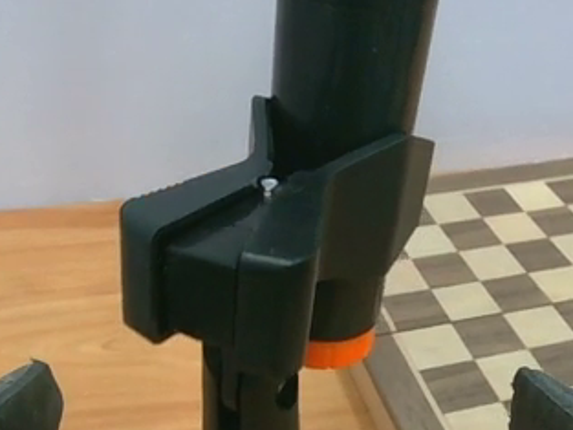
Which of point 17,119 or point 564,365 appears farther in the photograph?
point 17,119

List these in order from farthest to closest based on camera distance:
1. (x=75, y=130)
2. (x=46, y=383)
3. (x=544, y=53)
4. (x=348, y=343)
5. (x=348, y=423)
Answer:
(x=544, y=53)
(x=75, y=130)
(x=348, y=423)
(x=348, y=343)
(x=46, y=383)

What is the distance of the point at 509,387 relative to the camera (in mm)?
385

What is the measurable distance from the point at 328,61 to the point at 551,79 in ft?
1.476

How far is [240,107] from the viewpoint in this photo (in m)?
0.541

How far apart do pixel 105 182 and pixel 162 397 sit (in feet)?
0.641

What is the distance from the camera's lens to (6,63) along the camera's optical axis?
1.624ft

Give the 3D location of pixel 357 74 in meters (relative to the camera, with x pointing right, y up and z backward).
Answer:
(0.015, 0.029, -0.172)

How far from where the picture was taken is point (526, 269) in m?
0.465

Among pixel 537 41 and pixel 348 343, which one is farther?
pixel 537 41

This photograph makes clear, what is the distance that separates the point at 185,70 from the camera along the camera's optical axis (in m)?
0.519

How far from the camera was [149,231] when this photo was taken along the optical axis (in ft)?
0.471

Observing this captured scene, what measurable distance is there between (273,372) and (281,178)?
0.055 meters

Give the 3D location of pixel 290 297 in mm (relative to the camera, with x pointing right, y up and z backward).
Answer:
(1, -15, -138)

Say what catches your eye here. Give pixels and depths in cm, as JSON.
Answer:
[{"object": "black microphone", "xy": [357, 11], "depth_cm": 16.6}]

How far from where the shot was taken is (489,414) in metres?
0.371

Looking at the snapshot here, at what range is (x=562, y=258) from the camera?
47.3cm

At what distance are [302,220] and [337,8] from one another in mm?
47
